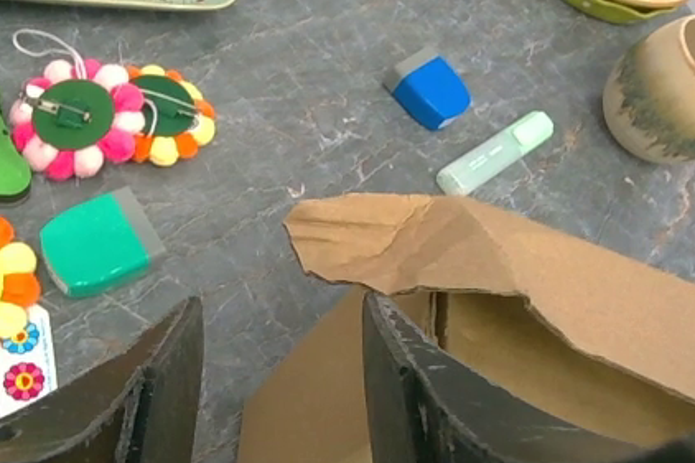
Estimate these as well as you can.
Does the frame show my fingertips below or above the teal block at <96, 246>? below
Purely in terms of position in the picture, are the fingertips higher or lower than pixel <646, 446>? higher
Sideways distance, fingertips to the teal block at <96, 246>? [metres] 0.091 metres left
